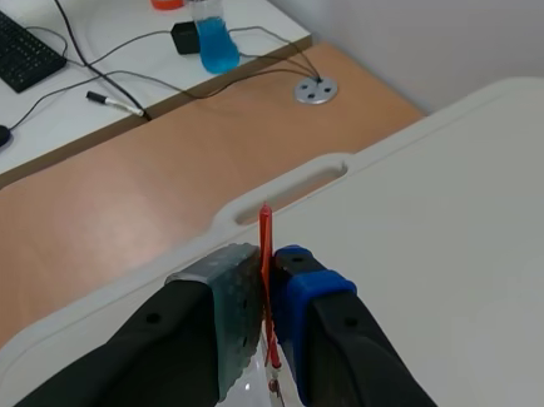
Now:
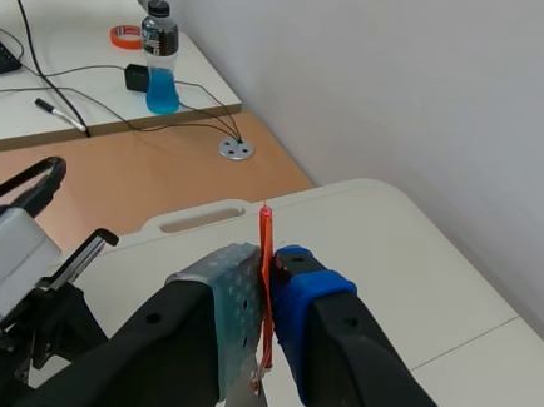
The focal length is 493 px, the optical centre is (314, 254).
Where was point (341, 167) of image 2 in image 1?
[456, 77]
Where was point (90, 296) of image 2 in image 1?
hidden
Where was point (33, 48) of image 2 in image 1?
[74, 38]
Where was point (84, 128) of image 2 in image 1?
[142, 111]
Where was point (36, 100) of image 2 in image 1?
[88, 94]
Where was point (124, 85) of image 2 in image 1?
[175, 51]
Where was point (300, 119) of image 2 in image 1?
[387, 31]
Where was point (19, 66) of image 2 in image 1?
[64, 62]
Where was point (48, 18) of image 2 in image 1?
[84, 1]
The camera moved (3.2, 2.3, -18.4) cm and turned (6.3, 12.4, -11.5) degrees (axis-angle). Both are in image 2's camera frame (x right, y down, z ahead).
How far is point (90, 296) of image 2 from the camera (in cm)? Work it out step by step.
Match in image 1: hidden, so can't triangulate
Depth by eye ≈ 48.9 cm
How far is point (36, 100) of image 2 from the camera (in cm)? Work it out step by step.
Match in image 1: (88, 94)
Lens distortion: small
With the camera's turn undone = (88, 94) rotated by (-6.3, -12.4, 11.5) degrees = (-9, 80)
Shift in x = -9 - 36 = -45 px
Pixels from centre = -9 - 314 = -323 px
Depth = (focal length × move right - pixels from centre × move ahead) / shift = (493 × 3.2 - (-323) × (-18.4)) / (-45) = (1577.6 - 5943.2) / (-45) = -4365.6 / (-45) = 97.0 cm
